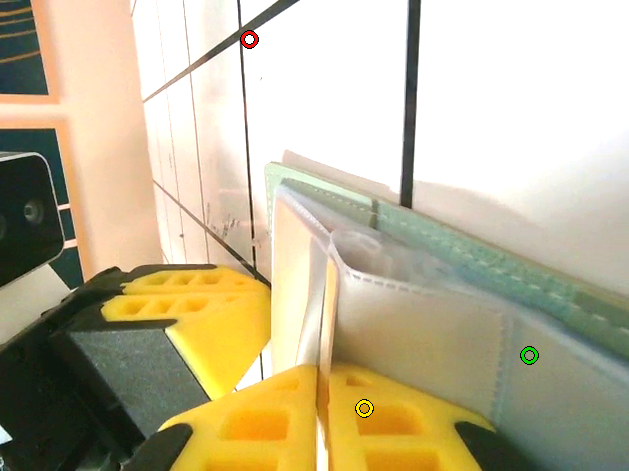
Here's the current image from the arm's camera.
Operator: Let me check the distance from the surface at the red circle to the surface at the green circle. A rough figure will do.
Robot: About 14cm, straight-line.
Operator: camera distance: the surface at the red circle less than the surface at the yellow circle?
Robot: nope
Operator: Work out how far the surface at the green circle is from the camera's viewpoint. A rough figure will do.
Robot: Around 6cm.
